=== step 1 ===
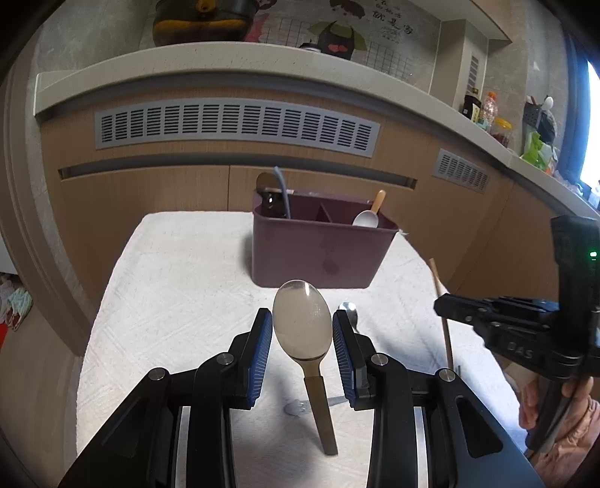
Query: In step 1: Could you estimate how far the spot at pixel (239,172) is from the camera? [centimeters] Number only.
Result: 42.3
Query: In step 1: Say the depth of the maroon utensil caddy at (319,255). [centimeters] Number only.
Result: 28.4
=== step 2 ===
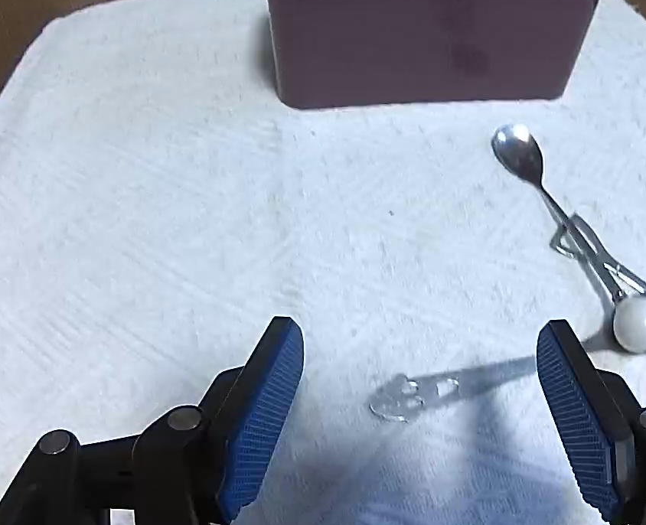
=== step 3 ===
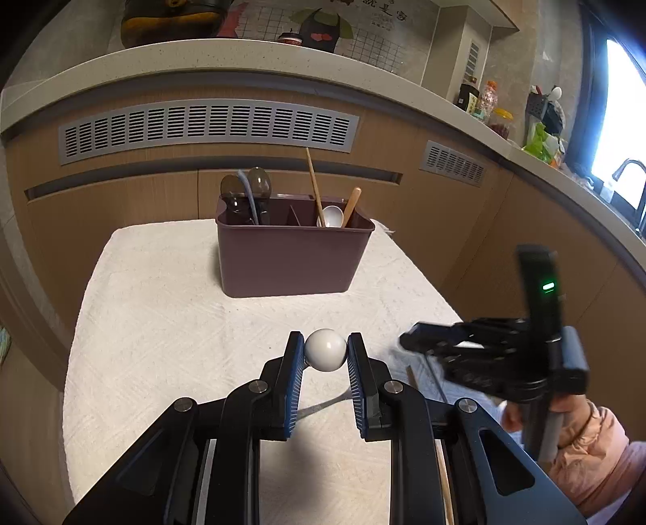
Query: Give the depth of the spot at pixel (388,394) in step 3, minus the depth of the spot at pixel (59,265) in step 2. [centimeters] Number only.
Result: -12.6
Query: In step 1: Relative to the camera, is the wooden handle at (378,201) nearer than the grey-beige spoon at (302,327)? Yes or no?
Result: No
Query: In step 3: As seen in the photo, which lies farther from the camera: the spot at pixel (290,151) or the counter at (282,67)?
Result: spot at pixel (290,151)
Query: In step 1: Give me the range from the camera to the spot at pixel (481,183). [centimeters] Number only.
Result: 55.8
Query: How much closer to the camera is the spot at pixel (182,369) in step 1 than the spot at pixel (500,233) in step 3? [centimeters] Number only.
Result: 48.8
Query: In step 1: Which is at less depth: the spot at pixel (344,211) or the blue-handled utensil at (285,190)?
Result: blue-handled utensil at (285,190)
